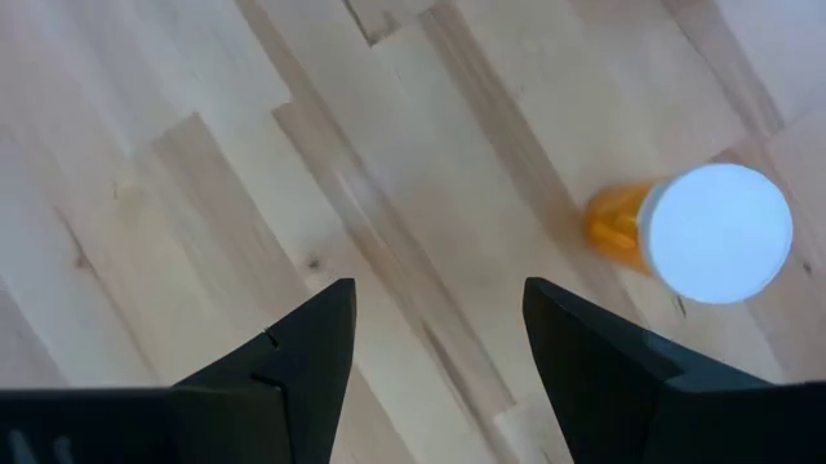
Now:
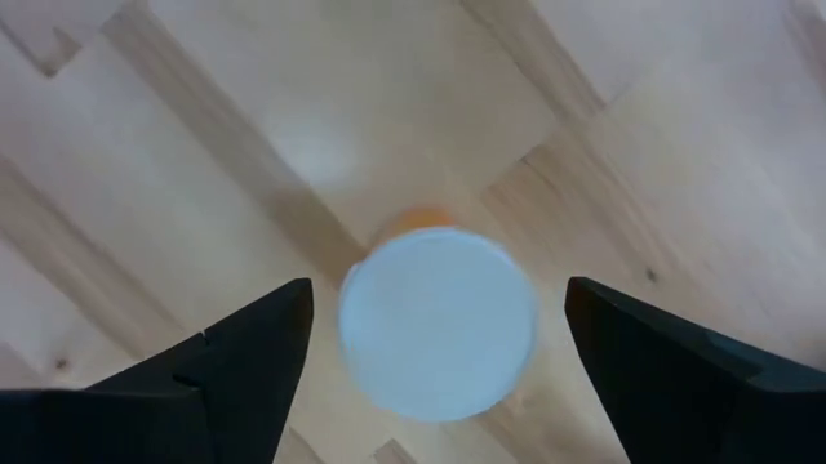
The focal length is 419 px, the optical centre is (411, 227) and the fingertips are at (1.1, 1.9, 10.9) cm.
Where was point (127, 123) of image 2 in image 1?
[420, 86]
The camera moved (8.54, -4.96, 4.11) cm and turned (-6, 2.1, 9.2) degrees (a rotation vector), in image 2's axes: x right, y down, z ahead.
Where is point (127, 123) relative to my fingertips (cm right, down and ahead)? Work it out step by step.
In image 1: (420, 86)
Lens distortion: small
Corrected for the turn = (420, 86) rotated by (6, -2.1, -9.2) degrees = (377, 37)
Parallax in x = 377 - 127 = 250 px
Pixels from centre = 377 - 411 = -34 px
Depth = (focal length · move right - pixels from centre · move ahead) / parallax = (419 · 8.54 - (-34) · 4.11) / 250 = (3578.26 - (-139.74)) / 250 = 3718 / 250 = 14.9 cm
Right of the camera ≈ -10.3 cm
Down from the camera ≈ -3.8 cm
Offset = (right, down, depth) - fingertips = (-10.3, -3.8, 14.9) - (1.1, 1.9, 10.9) = (-11.4, -5.7, 4.0) cm
Between the fingers? no
